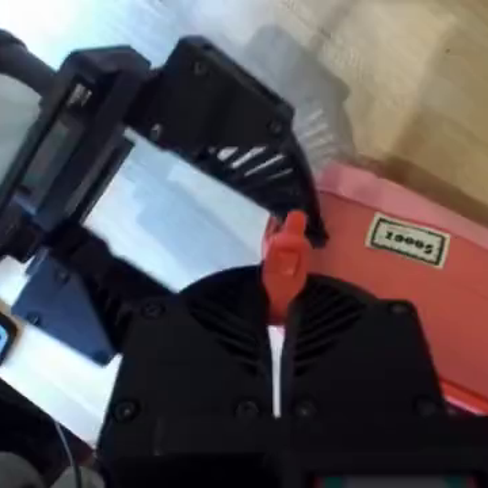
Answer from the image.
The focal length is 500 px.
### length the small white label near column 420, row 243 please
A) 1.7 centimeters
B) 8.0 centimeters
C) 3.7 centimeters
C

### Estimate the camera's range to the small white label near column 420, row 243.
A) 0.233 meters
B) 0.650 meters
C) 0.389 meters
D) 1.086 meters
A

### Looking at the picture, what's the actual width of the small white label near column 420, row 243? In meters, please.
0.016 meters

